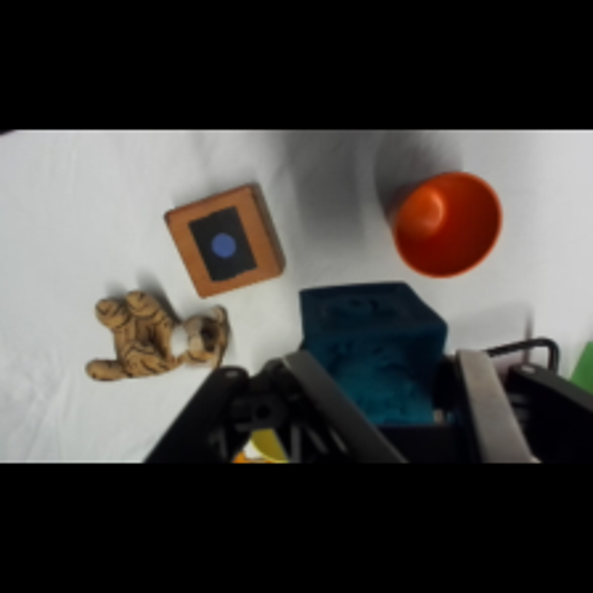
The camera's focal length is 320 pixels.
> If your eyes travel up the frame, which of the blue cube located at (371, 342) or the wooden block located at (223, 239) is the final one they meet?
the wooden block
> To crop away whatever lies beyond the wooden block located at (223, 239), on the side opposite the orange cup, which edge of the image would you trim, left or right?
left
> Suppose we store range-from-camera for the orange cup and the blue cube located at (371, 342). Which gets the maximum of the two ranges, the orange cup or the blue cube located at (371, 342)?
the orange cup
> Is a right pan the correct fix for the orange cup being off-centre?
yes
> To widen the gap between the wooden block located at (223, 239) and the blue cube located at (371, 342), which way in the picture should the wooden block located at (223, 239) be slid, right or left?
left
